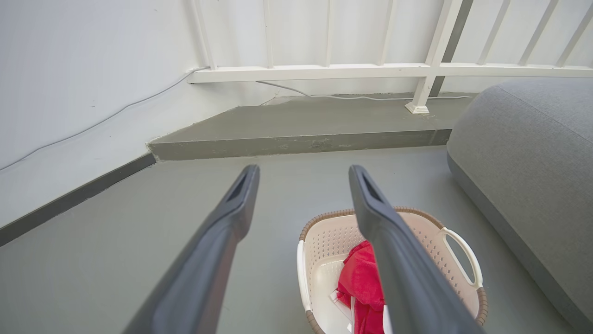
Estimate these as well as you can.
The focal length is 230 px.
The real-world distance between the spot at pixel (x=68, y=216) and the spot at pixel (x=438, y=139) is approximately 1.209 meters.
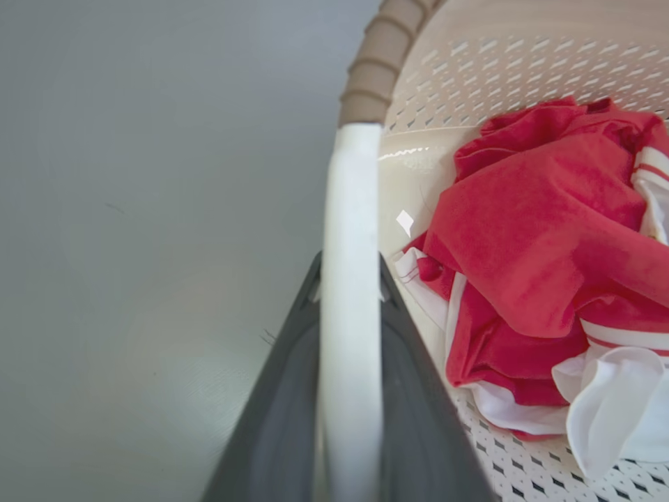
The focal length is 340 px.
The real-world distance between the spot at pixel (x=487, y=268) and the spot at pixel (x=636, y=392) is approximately 0.094 meters.
